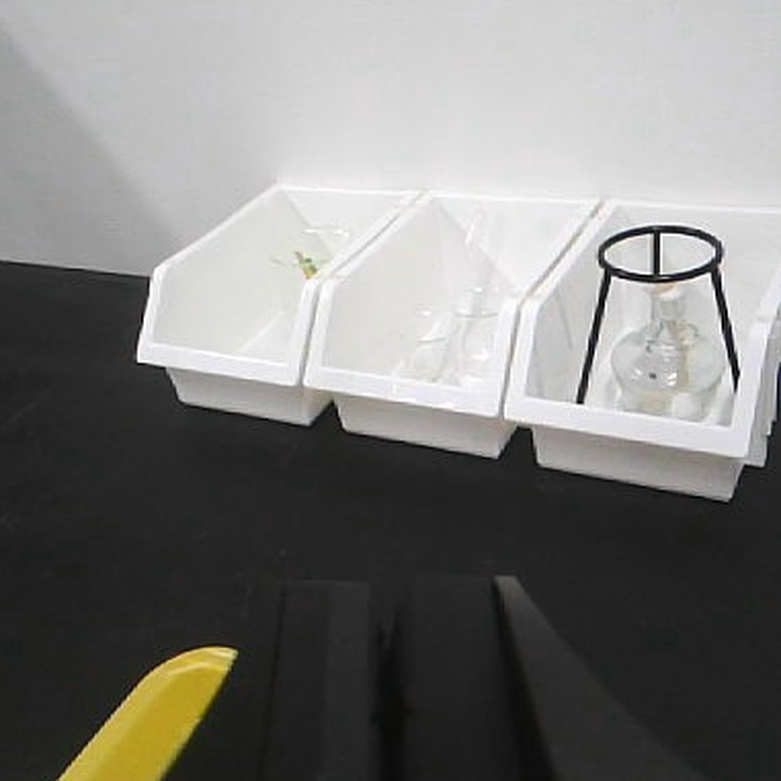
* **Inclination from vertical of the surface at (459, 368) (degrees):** 87 degrees
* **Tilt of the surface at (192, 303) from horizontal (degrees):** 80 degrees
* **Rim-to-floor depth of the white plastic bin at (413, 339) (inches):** 3.9 inches
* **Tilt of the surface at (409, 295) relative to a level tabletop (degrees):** 86 degrees
